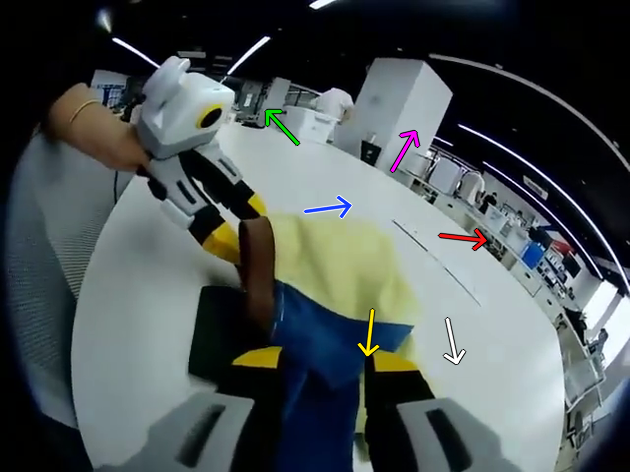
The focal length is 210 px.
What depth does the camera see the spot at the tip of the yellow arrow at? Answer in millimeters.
107
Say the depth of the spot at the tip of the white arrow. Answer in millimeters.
185
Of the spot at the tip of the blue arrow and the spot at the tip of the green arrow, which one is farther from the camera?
spot at the tip of the green arrow
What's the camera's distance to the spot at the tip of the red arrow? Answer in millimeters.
3362
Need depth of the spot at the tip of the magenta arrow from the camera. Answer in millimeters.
2405
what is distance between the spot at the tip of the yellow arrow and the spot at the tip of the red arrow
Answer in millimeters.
4664
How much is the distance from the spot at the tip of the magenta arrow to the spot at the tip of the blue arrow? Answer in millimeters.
2836
